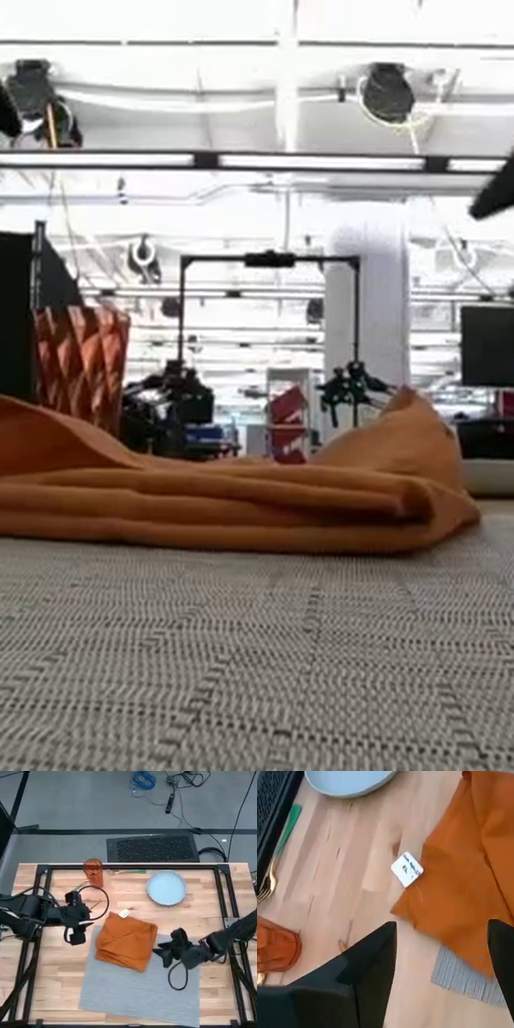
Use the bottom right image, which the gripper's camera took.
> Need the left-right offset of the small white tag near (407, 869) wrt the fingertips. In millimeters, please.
Probably 29 millimeters to the left.
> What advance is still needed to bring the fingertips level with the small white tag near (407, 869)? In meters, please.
Roughly 0.255 meters.
